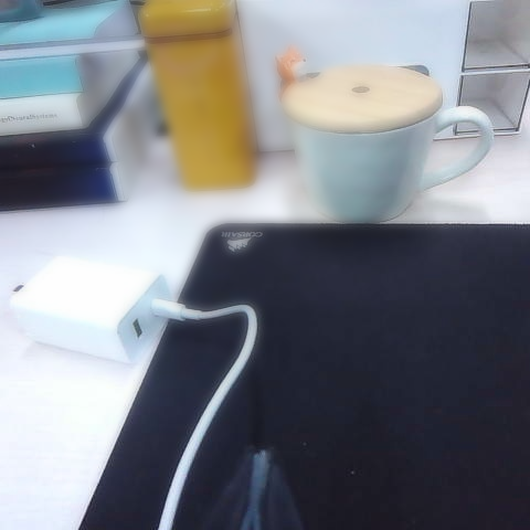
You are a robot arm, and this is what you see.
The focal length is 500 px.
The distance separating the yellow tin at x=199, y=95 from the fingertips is 31.3 cm.
